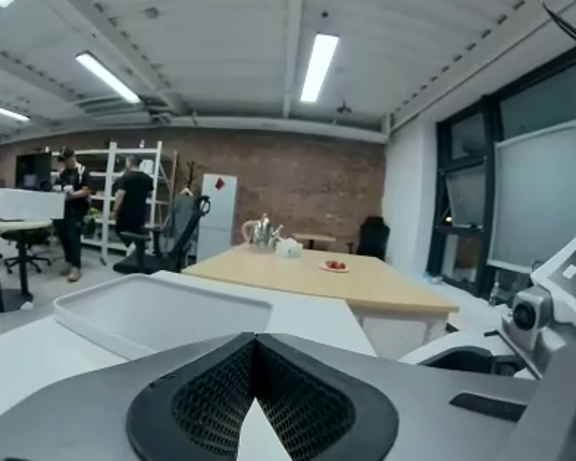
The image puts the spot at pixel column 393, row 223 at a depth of 3.57m.
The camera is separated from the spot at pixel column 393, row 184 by 3.63m.
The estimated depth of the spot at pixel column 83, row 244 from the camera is 3.17m.
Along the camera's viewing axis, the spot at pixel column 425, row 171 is 2.84m out.
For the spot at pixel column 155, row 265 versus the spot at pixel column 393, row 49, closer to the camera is the spot at pixel column 155, row 265.
